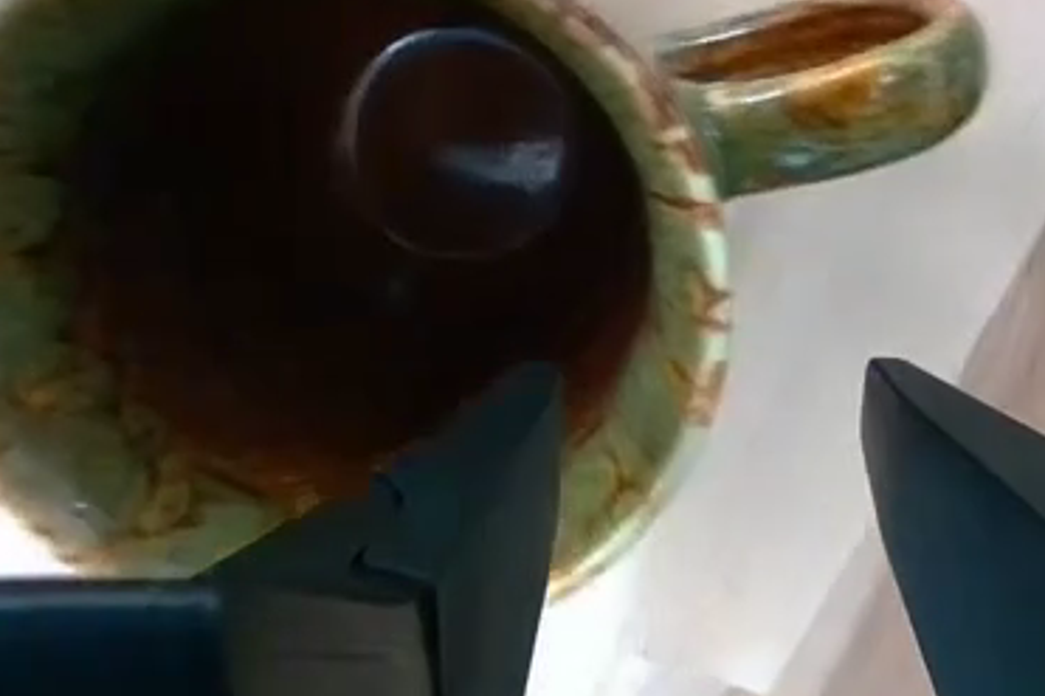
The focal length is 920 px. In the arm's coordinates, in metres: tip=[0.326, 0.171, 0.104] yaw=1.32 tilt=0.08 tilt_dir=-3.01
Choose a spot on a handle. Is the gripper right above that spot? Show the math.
Handle: at (829, 83)
Spot straight below the gripper: (726, 375)
Offset right in the image ≈ 0.014 m
Offset up in the image ≈ 0.035 m
Image right, in the arm's axes = (cos(yaw), sin(yaw)) = (cos(1.32), sin(1.32)) = (0.248, 0.969)
Image up, in the arm's axes = (-sin(yaw), cos(yaw)) = (-0.969, 0.248)
Move = offset right × image right + offset up × image up = 0.014 × (0.248, 0.969) + 0.035 × (-0.969, 0.248) = (-0.030, 0.022) m
Goal = tip + move = (0.326, 0.171) + (-0.030, 0.022) = (0.296, 0.193) m
Length of the move = √((-0.030)² + 0.022²) = 0.037 m
Lined up (within 0.02 m)? 0.037 ≥ 0.02, so no
